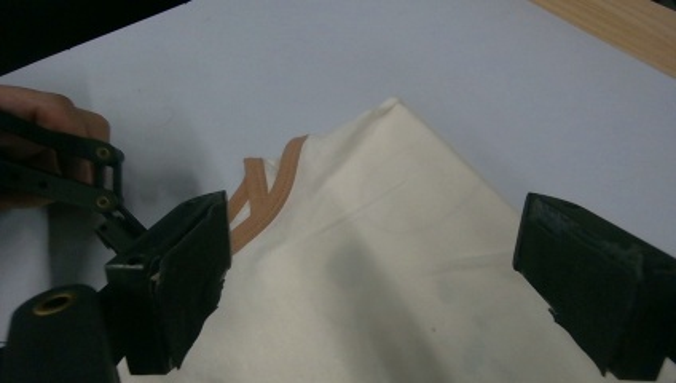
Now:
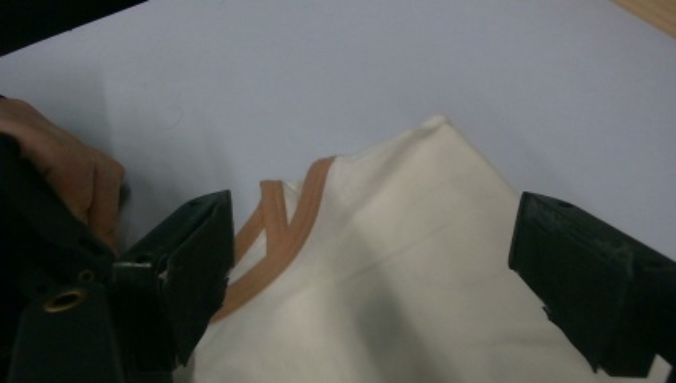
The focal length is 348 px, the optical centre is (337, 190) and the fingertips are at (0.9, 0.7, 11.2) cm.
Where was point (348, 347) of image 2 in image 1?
[321, 284]
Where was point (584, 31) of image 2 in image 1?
[516, 27]
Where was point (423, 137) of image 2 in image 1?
[381, 116]
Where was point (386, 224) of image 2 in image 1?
[352, 186]
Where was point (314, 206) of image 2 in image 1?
[291, 175]
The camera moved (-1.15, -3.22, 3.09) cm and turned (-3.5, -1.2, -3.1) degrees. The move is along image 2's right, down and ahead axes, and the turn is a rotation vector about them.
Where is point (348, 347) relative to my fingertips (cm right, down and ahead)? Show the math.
In image 1: (321, 284)
Lens distortion: small
Corrected for the turn = (321, 284) rotated by (3.5, 1.2, 3.1) degrees = (324, 261)
Parallax in y = 261 - 347 = -86 px
Pixels from centre = 261 - 190 = 71 px
Depth = (focal length * move down - pixels from centre * move ahead) / parallax = (348 * (-3.22) - 71 * 3.09) / (-86) = (-1120.56 - 219.39) / (-86) = -1339.95 / (-86) = 15.6 cm
Right of the camera = (x - centre x) * depth / focal length = (348 - 337) * 15.6 / 348 = 0.5 cm
Down from the camera = (y - centre y) * depth / focal length = (347 - 190) * 15.6 / 348 = 7.0 cm
Offset = (right, down, depth) - fingertips = (0.5, 7.0, 15.6) - (0.9, 0.7, 11.2) = (-0.4, 6.3, 4.4) cm
Would the fingertips close on that exact spot? no
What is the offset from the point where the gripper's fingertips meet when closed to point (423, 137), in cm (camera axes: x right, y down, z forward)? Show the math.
In image 1: (381, 116)
Lens distortion: small
Corrected for the turn = (381, 116) rotated by (3.5, 1.2, 3.1) degrees = (394, 96)
Parallax in y = 96 - 137 = -41 px
Pixels from centre = 96 - 190 = -94 px
Depth = (focal length * move down - pixels from centre * move ahead) / parallax = (348 * (-3.22) - (-94) * 3.09) / (-41) = (-1120.56 - (-290.46)) / (-41) = -830.1 / (-41) = 20.2 cm
Right of the camera = (x - centre x) * depth / focal length = (423 - 337) * 20.2 / 348 = 5.0 cm
Down from the camera = (y - centre y) * depth / focal length = (137 - 190) * 20.2 / 348 = -3.1 cm
Offset = (right, down, depth) - fingertips = (5.0, -3.1, 20.2) - (0.9, 0.7, 11.2) = (4.1, -3.8, 9.0) cm
Would the fingertips close on that exact spot? no
